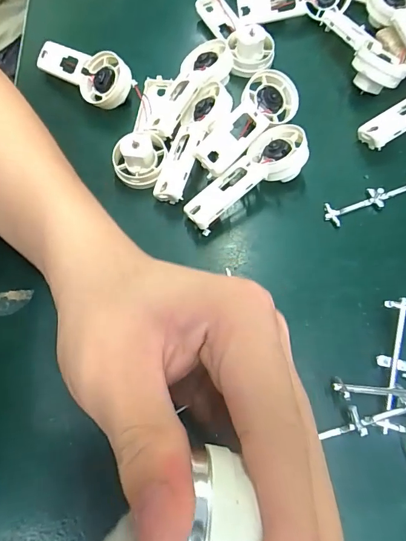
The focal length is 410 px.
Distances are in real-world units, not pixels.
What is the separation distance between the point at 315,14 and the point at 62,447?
37.6 cm

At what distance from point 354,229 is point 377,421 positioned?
4.65 inches

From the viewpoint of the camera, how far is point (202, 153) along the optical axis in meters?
0.262

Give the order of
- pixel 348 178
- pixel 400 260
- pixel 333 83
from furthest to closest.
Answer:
1. pixel 333 83
2. pixel 348 178
3. pixel 400 260

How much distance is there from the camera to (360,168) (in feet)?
0.935

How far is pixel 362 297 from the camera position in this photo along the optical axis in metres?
0.249

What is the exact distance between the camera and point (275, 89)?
0.286 m

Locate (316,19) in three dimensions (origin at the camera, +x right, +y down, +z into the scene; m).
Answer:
(0.096, -0.213, 0.339)

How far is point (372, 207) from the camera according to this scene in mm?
272

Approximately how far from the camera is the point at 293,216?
27.5 cm

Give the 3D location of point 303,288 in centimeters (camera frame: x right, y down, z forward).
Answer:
(6.3, 1.1, 25.6)

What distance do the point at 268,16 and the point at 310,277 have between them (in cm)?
23.2

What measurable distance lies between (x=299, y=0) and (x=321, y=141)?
5.16 inches

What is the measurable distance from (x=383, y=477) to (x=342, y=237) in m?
0.138

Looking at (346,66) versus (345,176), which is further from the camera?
(346,66)

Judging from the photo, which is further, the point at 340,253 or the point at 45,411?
the point at 340,253

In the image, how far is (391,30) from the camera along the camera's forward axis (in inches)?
12.48

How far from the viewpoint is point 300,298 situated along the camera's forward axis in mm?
253

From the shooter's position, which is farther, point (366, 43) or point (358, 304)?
point (366, 43)

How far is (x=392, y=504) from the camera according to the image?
0.680 feet

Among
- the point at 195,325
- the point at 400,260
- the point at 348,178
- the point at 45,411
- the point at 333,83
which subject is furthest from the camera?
the point at 333,83

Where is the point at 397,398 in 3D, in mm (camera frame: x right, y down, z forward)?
(102, 66, 216)
